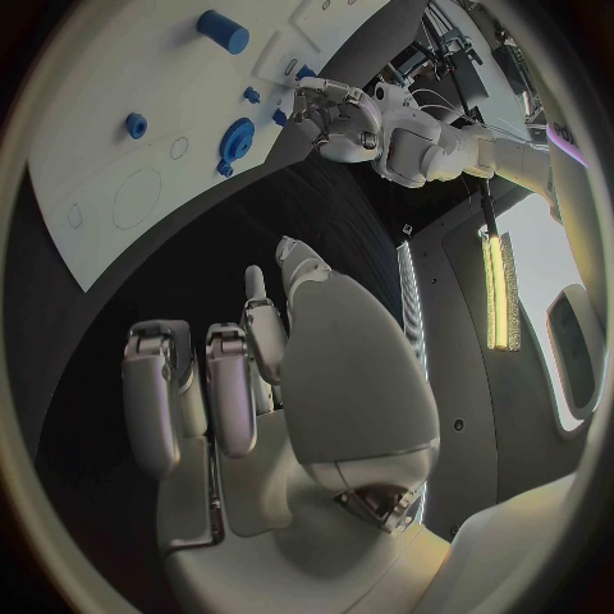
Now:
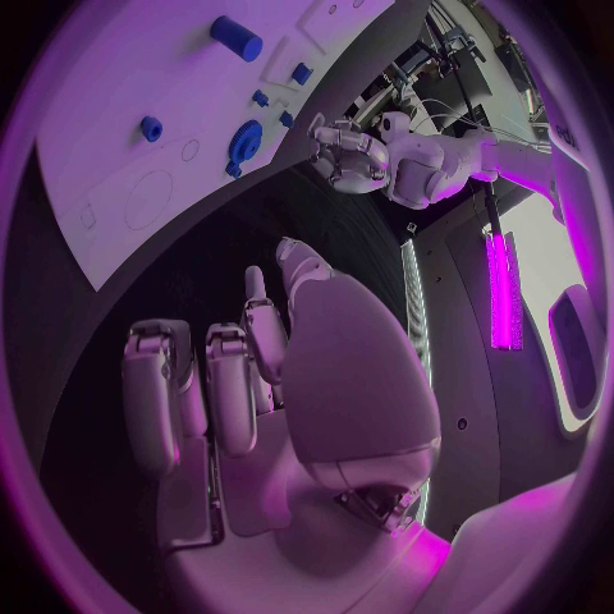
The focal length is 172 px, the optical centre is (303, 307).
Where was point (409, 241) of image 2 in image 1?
[405, 243]
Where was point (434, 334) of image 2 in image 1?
[430, 337]
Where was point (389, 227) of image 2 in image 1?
[385, 229]
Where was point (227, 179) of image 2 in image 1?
[218, 178]
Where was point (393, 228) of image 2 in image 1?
[389, 230]
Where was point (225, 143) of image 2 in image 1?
[216, 141]
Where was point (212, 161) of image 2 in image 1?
[203, 160]
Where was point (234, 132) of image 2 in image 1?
[225, 130]
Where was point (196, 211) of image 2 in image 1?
[187, 211]
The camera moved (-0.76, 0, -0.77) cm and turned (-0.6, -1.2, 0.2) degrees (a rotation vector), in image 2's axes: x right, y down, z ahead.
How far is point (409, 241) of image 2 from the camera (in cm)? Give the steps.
In image 1: (405, 243)
Lens distortion: too large to triangulate
Estimated depth: about 247.0 cm
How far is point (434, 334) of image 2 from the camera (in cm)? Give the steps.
In image 1: (430, 337)
Lens distortion: too large to triangulate
Estimated depth: about 136.4 cm
